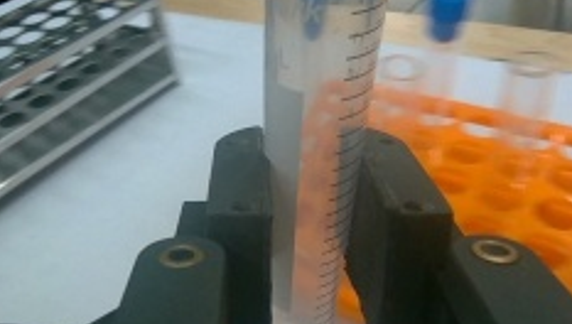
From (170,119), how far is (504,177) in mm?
239

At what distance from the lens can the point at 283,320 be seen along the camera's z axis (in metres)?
0.102

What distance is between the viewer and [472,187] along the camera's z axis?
231mm

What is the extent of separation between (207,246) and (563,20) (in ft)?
5.409

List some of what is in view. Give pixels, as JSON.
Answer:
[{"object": "clear graduated test tube", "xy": [325, 69]}]

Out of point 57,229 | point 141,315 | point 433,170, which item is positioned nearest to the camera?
point 141,315

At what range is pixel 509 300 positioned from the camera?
6.4 centimetres

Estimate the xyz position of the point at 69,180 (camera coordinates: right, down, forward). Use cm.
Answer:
(-14.2, 1.2, 34.5)

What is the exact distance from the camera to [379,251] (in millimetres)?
81

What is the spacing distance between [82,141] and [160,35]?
98mm

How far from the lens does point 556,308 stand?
0.063 metres

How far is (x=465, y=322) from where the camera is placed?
6.8 cm

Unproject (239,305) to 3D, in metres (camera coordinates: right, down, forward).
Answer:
(-0.007, 0.022, 0.080)

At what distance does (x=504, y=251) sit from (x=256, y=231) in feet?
0.115

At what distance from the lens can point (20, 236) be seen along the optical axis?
307 mm

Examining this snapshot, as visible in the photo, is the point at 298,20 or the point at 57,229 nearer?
the point at 298,20

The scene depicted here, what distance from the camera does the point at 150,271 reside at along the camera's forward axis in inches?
2.69

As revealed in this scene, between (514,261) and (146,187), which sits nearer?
(514,261)
